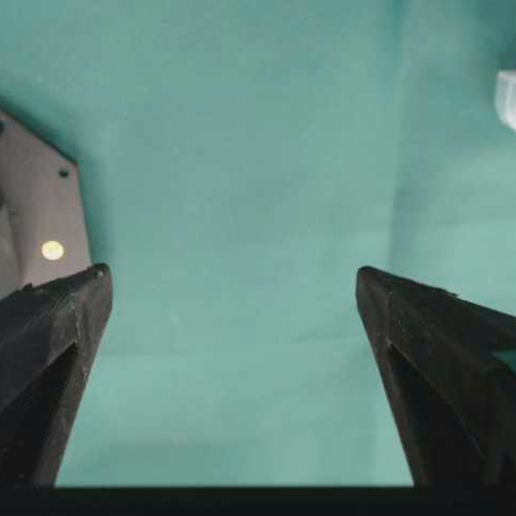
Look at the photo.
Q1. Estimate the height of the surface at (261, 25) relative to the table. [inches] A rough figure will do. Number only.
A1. 0

